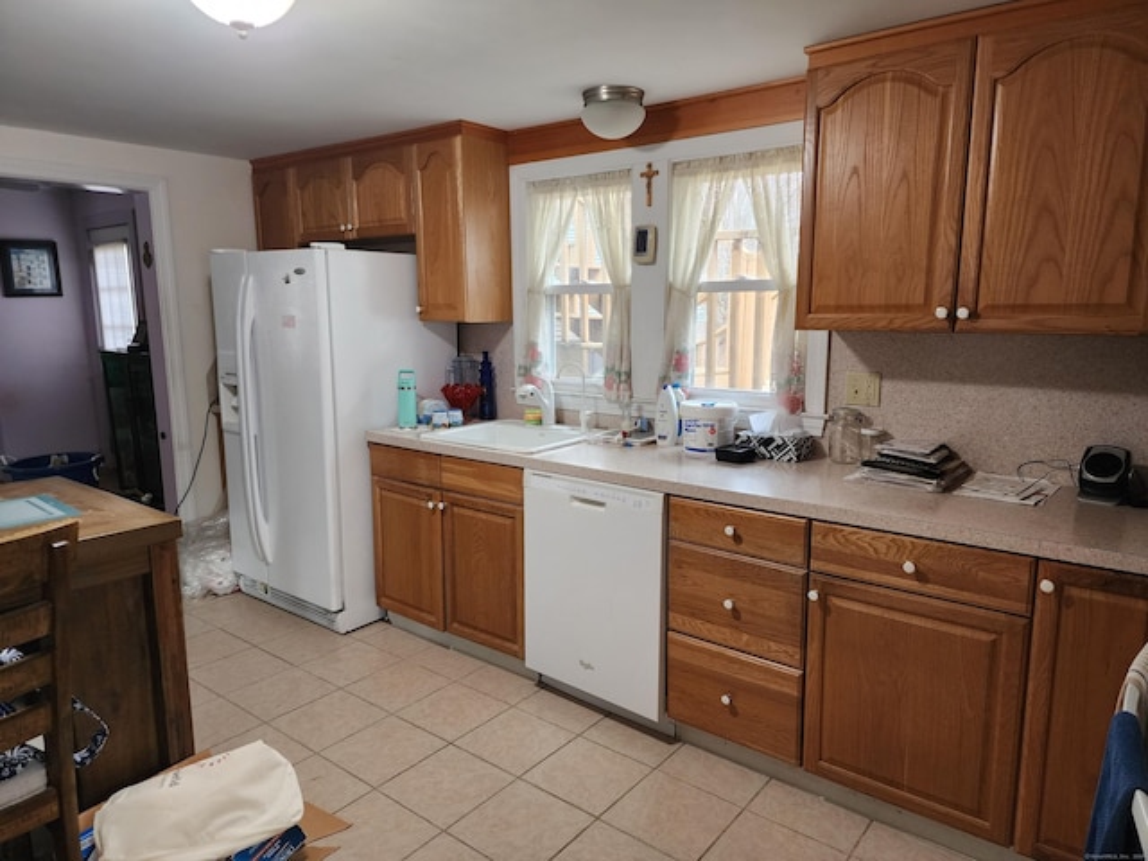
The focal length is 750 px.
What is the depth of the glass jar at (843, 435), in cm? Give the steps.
Edges: (846, 406), (846, 464)
Physical span ~ 19.4 cm
Span in the image = 464 - 406 = 58 px
Distance = focal length * physical span / span in the image = 750 * 19.4 / 58 = 250.9 cm
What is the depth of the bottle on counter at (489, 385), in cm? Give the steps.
Edges: (488, 351), (487, 420)
Physical span ~ 33.1 cm
Span in the image = sqrt((488 - 487)**2 + (420 - 351)**2) = 69 px
Distance = focal length * physical span / span in the image = 750 * 33.1 / 69 = 359.8 cm
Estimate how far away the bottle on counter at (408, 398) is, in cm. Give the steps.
Edges: (407, 369), (407, 428)
Physical span ~ 26.1 cm
Span in the image = 428 - 369 = 59 px
Distance = focal length * physical span / span in the image = 750 * 26.1 / 59 = 331.8 cm
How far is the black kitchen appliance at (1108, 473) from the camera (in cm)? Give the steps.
Edges: (1106, 444), (1106, 503)
Physical span ~ 15.6 cm
Span in the image = 503 - 444 = 59 px
Distance = focal length * physical span / span in the image = 750 * 15.6 / 59 = 198.3 cm
